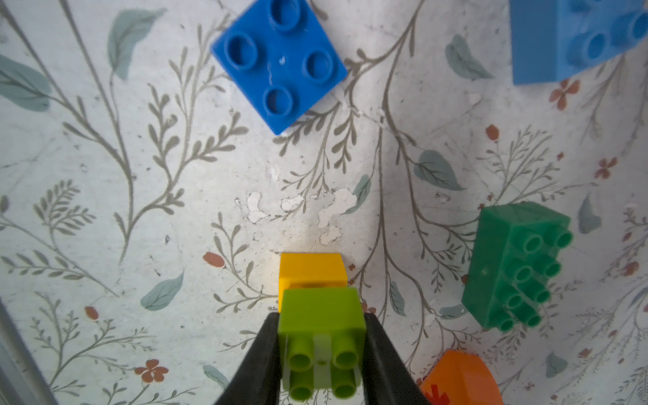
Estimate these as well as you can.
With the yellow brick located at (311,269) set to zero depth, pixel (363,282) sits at 23 millimetres.
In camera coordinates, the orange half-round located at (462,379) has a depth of 149 millimetres.
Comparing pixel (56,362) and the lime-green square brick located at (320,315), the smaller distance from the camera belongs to the lime-green square brick located at (320,315).
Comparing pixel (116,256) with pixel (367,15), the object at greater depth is pixel (116,256).
